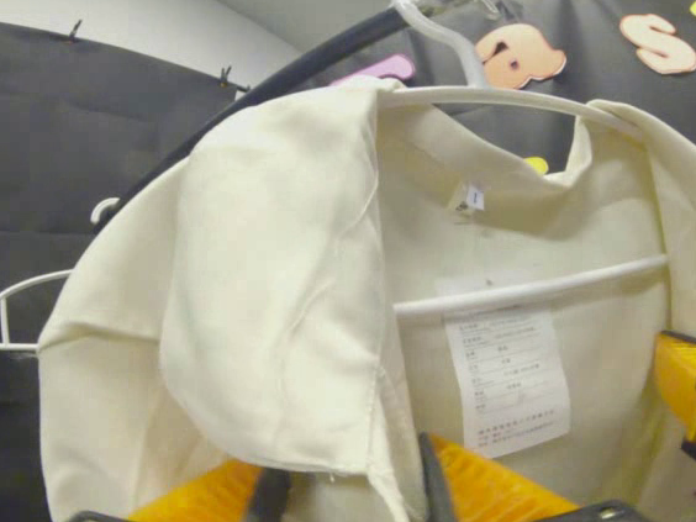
What's the range from the camera to the cream shirt seen at <273, 291> (cm)? Answer: 10.7 centimeters.
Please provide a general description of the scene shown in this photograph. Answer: A cream-coloured garment hangs on a white hanger, with a printed white label visible inside it. Orange and black gripper parts appear along the lower and right edges of the view. Behind the garment are a dark rod and a dark backdrop bearing colourful cut-out decorations.
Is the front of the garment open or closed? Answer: Open at the front
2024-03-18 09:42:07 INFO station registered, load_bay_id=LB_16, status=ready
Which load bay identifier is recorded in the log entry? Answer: The recorded load bay identifier is LB_16.
How far off is the paper tag seen at <509, 377> from whoever took this picture (cm)? Answer: 15.1 centimeters.
Tell me the distance from the camera to point <606, 486>. [cm] Answer: 14.1 centimeters.
Tell me how far into the scene point <209, 209> sits, measured from the camera. [cm] Answer: 12.7 centimeters.
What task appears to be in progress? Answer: Handling a garment on a hanger
